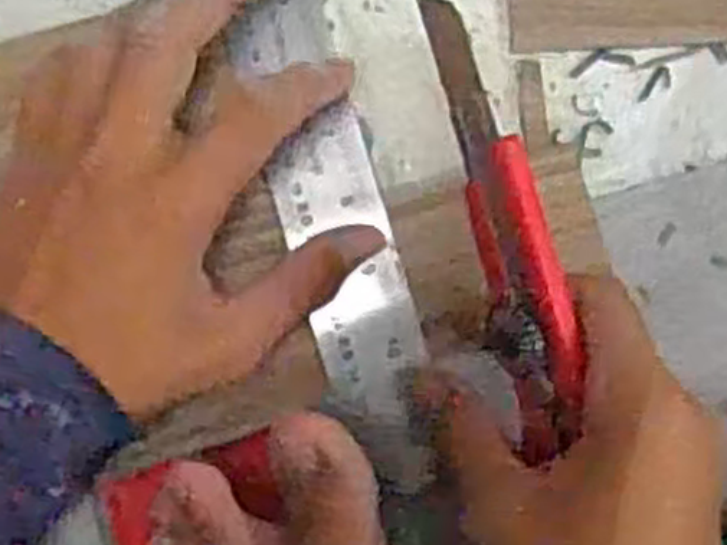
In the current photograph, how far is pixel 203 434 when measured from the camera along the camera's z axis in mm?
404

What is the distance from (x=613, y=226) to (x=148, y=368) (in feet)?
0.55

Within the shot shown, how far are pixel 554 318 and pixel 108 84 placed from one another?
0.514 feet

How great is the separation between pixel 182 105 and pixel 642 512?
0.618 feet

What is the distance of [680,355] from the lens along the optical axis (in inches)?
16.02

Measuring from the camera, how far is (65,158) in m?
0.37

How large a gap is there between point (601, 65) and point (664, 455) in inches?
6.11

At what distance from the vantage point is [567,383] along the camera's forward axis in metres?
0.33

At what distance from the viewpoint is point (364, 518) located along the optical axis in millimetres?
346

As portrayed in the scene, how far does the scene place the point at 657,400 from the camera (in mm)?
323

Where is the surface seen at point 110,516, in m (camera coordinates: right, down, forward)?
(-0.084, 0.082, 0.409)

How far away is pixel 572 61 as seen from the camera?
41.0 centimetres

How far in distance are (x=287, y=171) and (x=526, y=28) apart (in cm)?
10.1

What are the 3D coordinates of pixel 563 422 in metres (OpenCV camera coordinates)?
(0.058, 0.044, 0.333)

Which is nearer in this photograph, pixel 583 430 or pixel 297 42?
pixel 583 430

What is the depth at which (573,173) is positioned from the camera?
41.1 centimetres

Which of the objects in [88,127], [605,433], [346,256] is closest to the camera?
[605,433]

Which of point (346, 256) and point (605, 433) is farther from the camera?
point (346, 256)

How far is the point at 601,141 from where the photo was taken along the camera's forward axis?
410mm

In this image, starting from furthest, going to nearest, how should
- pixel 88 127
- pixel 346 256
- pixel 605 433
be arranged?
pixel 346 256
pixel 88 127
pixel 605 433

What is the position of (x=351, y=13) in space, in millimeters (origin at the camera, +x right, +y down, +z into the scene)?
(-4, -95, 417)

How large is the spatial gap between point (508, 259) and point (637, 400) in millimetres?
56

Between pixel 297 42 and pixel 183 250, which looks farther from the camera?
pixel 297 42
